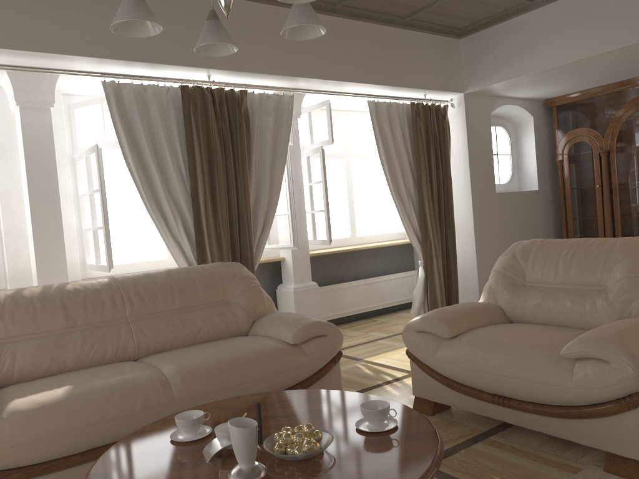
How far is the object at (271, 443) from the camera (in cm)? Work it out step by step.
Edge pixels: (264, 449), (333, 440)
Real span: about 22.6 cm
Apparent span = sqrt((333 - 264)^2 + (449 - 440)^2) = 70 px
Focal length: about 550 px
Depth = focal length * real span / apparent span = 550 * 22.6 / 70 = 177.6 cm
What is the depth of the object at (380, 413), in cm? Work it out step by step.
Edge pixels: (361, 412), (396, 412)
Real span: about 12.3 cm
Apparent span = 396 - 361 = 35 px
Depth = focal length * real span / apparent span = 550 * 12.3 / 35 = 193.3 cm
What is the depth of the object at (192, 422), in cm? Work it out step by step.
Edge pixels: (174, 418), (208, 418)
Real span: about 12.4 cm
Apparent span = 208 - 174 = 34 px
Depth = focal length * real span / apparent span = 550 * 12.4 / 34 = 200.6 cm
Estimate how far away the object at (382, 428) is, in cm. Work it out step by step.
Edge pixels: (355, 426), (397, 423)
Real span: about 14.9 cm
Apparent span = sqrt((397 - 355)^2 + (426 - 423)^2) = 42 px
Depth = focal length * real span / apparent span = 550 * 14.9 / 42 = 195.1 cm
